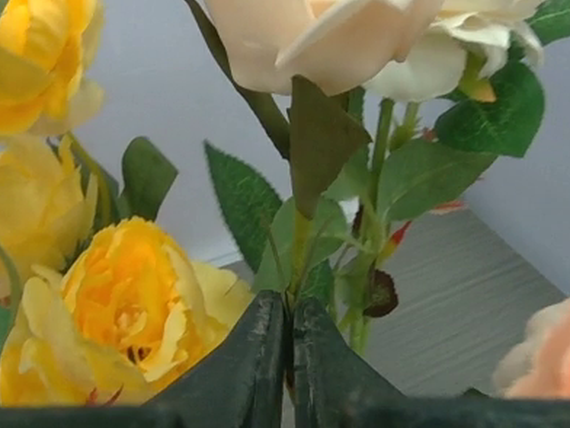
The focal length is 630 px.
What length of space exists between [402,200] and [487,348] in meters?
0.476

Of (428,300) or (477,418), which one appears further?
(428,300)

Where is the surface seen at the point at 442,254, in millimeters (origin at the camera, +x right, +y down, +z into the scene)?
(183, 46, 721)

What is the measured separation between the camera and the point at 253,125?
651 millimetres

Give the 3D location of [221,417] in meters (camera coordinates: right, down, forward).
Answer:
(-0.008, 0.025, 0.077)

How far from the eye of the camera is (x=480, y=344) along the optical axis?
0.618 meters

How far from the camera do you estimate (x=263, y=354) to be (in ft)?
0.338

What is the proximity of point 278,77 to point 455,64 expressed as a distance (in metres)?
0.051

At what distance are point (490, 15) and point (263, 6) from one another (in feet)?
0.199

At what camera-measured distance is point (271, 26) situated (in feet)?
0.354

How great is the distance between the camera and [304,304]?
0.135 metres

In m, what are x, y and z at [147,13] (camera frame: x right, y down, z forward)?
(-0.116, -0.168, 0.538)

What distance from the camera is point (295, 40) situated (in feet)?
0.353

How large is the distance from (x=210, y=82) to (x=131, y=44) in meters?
0.084

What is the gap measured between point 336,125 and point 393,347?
1.728 feet

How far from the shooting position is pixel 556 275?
27.09 inches

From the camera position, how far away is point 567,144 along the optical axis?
64.2 centimetres

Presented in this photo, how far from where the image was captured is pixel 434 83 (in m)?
0.143

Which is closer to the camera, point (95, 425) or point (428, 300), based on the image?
point (95, 425)

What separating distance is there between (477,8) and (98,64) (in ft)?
1.514
